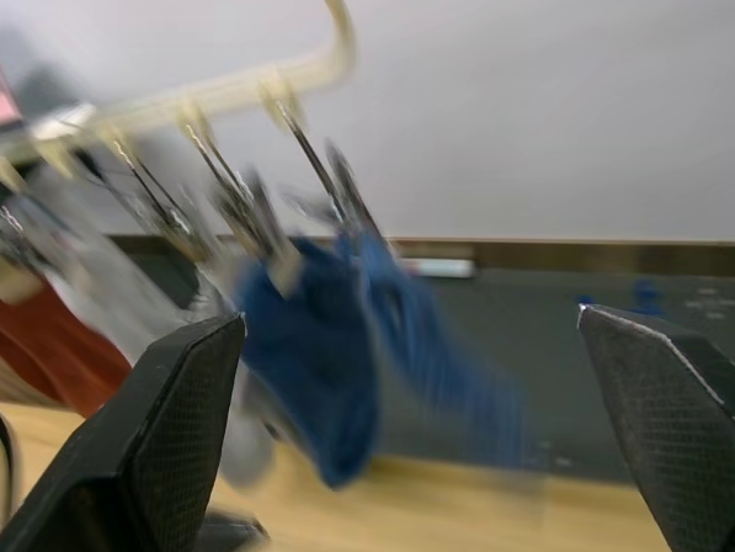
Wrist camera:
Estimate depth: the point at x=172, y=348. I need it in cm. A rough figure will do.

8cm.

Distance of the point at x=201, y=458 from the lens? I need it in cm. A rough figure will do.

8cm.

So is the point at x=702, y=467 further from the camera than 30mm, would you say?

Yes.

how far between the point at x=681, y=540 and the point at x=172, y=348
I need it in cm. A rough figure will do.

8cm.

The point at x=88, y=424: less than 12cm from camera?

Yes.

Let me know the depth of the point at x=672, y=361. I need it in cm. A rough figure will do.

7cm.

